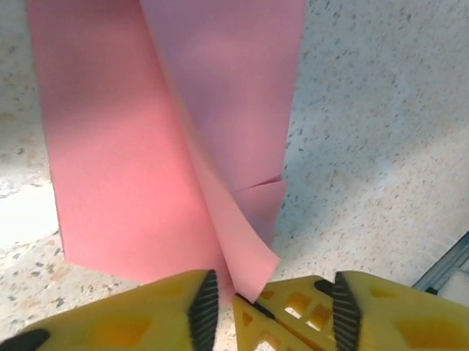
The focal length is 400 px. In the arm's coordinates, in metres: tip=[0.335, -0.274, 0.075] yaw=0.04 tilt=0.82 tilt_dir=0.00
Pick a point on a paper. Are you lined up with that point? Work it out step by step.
Paper: pixel (166, 69)
Where the gripper would land if it went straight down: (132, 179)
Offset right in the image ≈ 0.017 m
Offset up in the image ≈ 0.034 m
Image right, in the arm's axes = (cos(yaw), sin(yaw)) = (cos(0.04), sin(0.04)) = (0.999, 0.040)
Image up, in the arm's axes = (-sin(yaw), cos(yaw)) = (-0.040, 0.999)
Move = offset right * image right + offset up * image up = 0.017 * (0.999, 0.040) + 0.034 * (-0.040, 0.999) = (0.016, 0.035) m
Goal = tip + move = (0.335, -0.274) + (0.016, 0.035) = (0.351, -0.239) m
Length of the move = sqrt(0.016^2 + 0.035^2) = 0.038 m
Lined up (within 0.02 m)? 0.038 >= 0.02, so no
